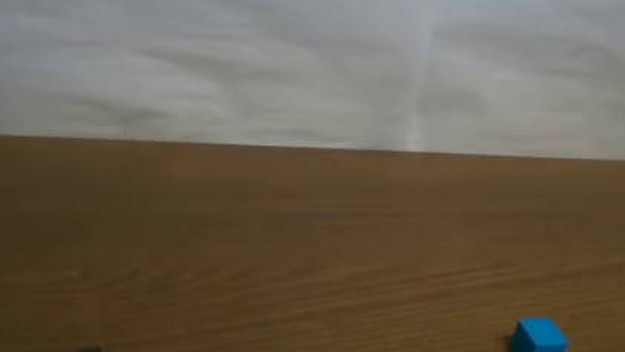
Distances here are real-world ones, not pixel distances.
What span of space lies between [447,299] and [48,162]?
44.4 centimetres

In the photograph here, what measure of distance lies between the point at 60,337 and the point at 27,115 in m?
0.36

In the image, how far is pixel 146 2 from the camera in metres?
0.55

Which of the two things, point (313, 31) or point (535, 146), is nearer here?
point (313, 31)

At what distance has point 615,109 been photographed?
0.69 metres

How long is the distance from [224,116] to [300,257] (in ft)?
0.86

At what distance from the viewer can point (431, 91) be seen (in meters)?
0.65

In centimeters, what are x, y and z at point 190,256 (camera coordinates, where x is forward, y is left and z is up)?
(41.6, 10.4, -7.0)

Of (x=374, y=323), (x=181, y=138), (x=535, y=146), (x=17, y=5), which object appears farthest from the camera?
(x=535, y=146)

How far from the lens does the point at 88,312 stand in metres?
0.34

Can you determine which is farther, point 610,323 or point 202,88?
point 202,88

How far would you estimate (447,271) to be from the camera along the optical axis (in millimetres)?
432

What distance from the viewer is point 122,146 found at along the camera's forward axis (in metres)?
0.60

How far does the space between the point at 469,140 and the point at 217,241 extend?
415 mm

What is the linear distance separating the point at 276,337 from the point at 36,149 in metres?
0.39

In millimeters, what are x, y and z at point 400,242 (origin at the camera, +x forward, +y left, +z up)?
(469, -87, -66)

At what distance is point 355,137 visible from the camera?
66.2 centimetres

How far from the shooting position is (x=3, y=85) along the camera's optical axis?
56.4 cm

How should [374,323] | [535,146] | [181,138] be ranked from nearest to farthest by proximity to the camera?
1. [374,323]
2. [181,138]
3. [535,146]

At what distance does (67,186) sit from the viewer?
1.635 ft

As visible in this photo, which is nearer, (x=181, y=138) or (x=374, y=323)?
(x=374, y=323)

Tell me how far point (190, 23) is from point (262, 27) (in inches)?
3.17

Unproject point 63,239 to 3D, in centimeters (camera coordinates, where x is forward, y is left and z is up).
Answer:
(41.8, 21.3, -5.5)
